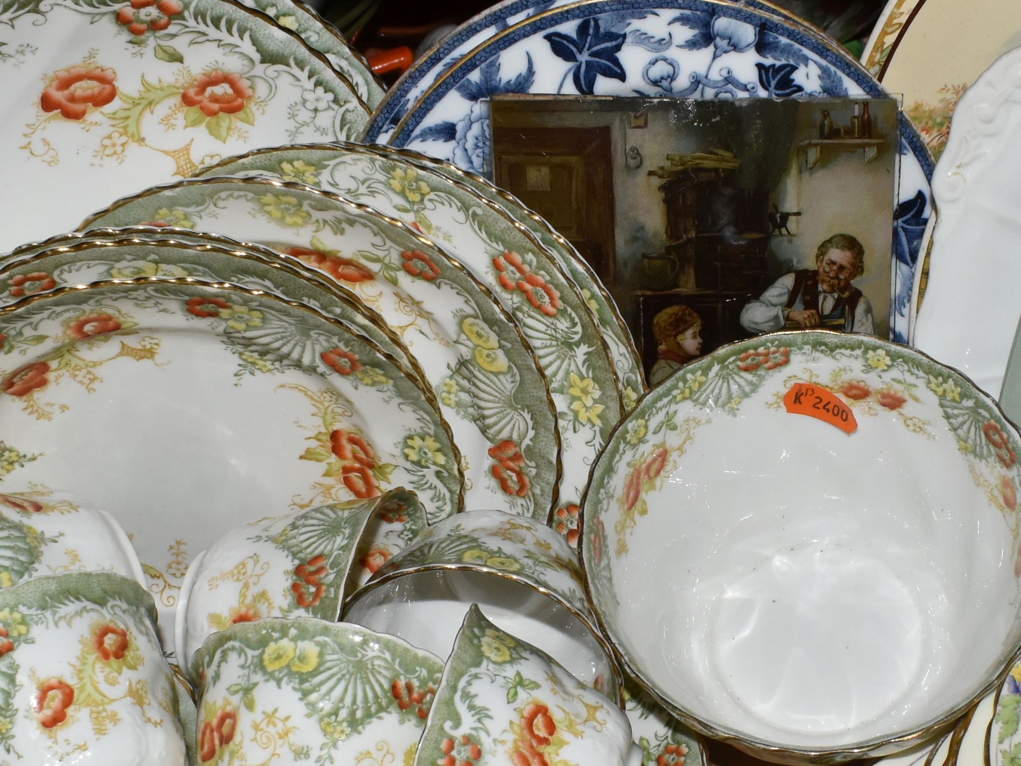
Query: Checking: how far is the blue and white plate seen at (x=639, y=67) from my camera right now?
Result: 64.7 centimeters.
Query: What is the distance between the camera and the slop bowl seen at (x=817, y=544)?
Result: 64.7 centimeters.
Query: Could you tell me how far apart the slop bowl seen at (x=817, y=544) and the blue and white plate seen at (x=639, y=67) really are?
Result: 15.4 centimeters.
